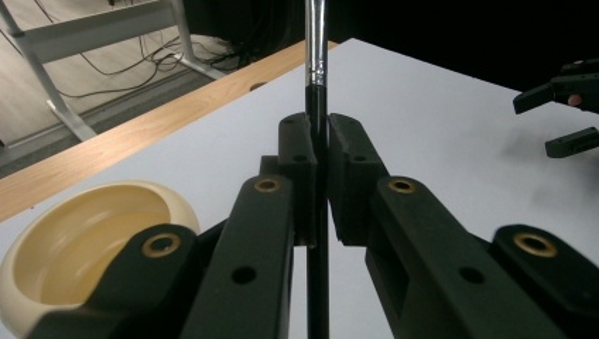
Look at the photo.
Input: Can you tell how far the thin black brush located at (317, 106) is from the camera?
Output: 10.7 cm.
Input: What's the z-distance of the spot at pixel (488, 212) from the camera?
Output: 31.7 cm.
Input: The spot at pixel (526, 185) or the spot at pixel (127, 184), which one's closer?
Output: The spot at pixel (127, 184).
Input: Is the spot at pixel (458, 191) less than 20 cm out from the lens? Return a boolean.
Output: False
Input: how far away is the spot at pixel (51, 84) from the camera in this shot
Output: 142.0 cm.
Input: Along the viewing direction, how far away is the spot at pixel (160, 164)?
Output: 35.7 cm.
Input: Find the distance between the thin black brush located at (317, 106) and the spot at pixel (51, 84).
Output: 179.6 cm.
